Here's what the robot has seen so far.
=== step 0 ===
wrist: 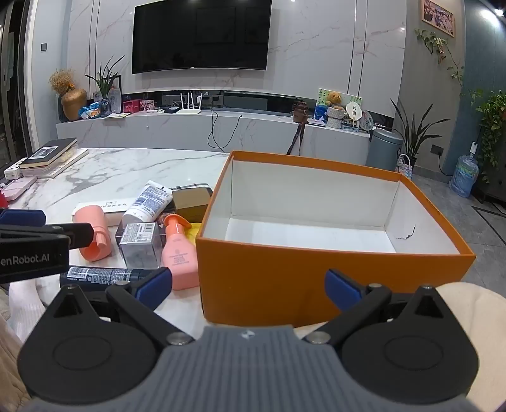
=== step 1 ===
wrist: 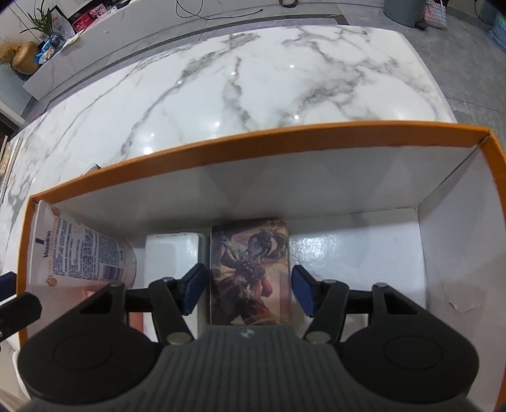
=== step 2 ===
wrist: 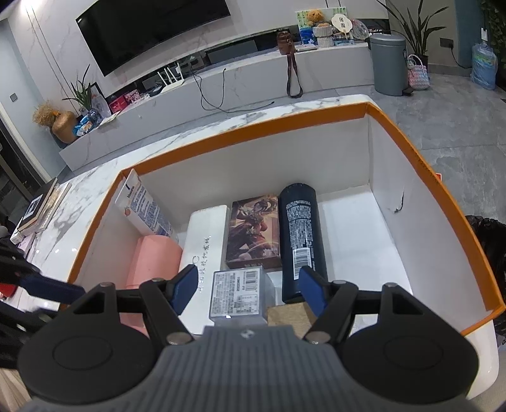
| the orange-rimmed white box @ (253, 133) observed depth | 22.5 centimeters. |
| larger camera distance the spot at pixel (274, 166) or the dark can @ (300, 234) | The spot at pixel (274, 166). |
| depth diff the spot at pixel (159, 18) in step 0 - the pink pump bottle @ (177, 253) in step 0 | 112.3 centimeters. |
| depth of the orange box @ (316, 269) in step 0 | 17.4 centimeters. |
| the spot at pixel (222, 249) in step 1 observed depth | 16.7 centimeters. |
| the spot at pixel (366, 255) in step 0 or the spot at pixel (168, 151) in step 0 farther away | The spot at pixel (168, 151) in step 0. |
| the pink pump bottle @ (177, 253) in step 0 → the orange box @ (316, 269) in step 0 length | 15.3 centimeters. |
